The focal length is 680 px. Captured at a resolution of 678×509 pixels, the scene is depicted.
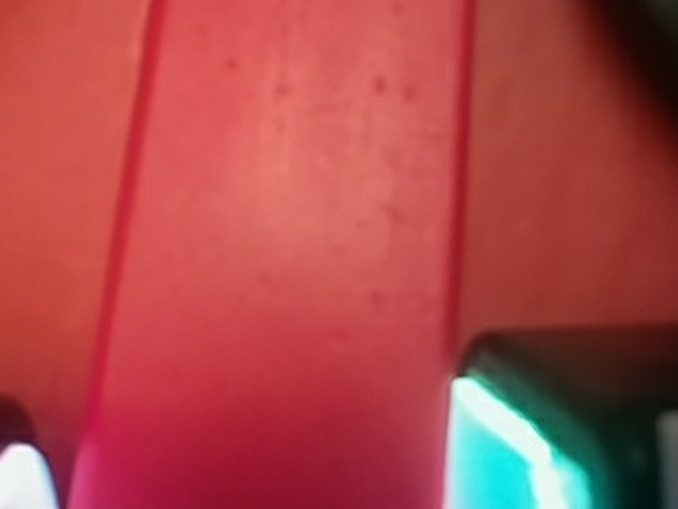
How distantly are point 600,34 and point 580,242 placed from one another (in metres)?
0.032

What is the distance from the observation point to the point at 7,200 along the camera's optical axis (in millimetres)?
96

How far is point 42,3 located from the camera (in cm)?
9.7

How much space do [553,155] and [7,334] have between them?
0.277 feet

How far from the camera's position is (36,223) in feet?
0.316

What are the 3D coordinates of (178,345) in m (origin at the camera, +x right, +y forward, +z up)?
(-0.017, 0.073, -0.010)

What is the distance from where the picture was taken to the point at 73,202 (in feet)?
0.318

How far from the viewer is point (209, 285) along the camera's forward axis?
7.4cm

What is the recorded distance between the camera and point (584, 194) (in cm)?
10.3

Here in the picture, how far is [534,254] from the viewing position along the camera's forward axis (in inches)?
4.01

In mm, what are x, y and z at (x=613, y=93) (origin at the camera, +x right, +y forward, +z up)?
(41, 104, 24)

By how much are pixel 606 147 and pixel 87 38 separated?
0.261 feet

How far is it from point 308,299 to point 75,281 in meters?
0.041

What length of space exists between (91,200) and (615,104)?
79 mm

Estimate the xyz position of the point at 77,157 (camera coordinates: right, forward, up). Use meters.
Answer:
(-0.039, 0.097, 0.014)

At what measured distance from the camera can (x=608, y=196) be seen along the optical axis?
0.103 metres

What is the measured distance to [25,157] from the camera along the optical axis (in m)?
0.097
